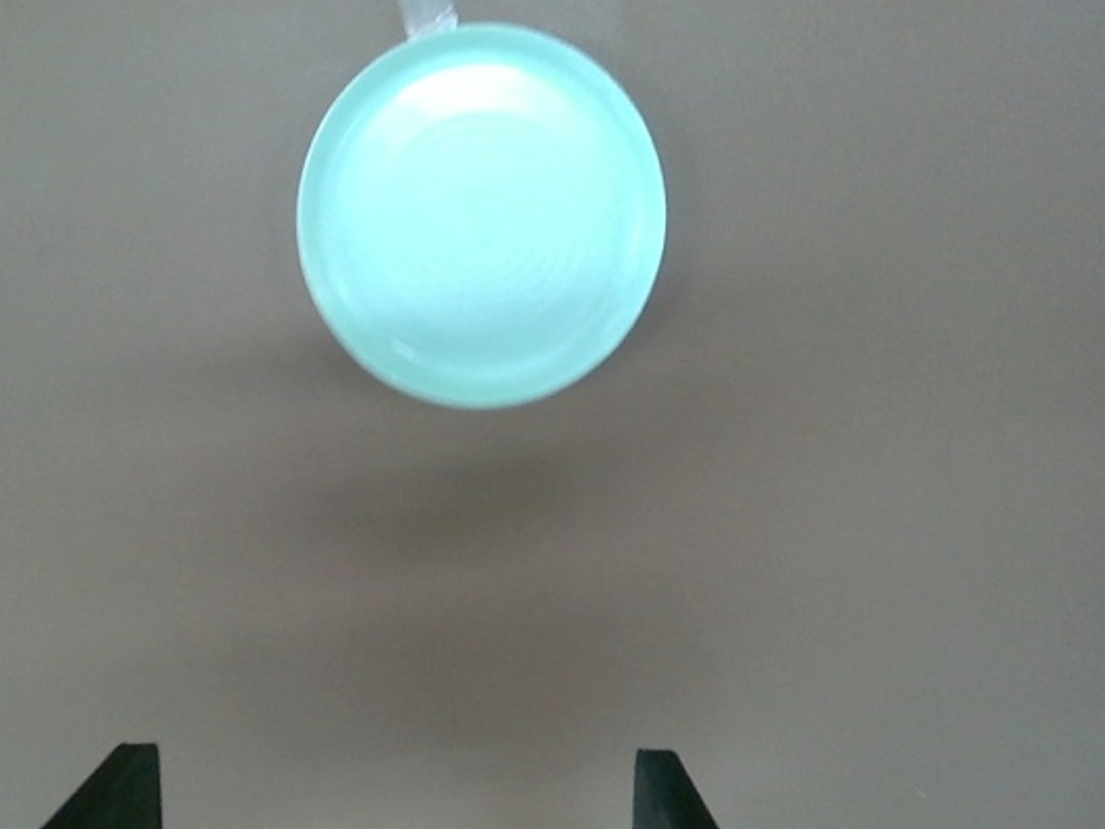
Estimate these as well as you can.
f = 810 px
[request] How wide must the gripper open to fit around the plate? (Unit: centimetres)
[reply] approx. 18.5 cm
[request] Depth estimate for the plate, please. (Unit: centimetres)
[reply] approx. 40.3 cm
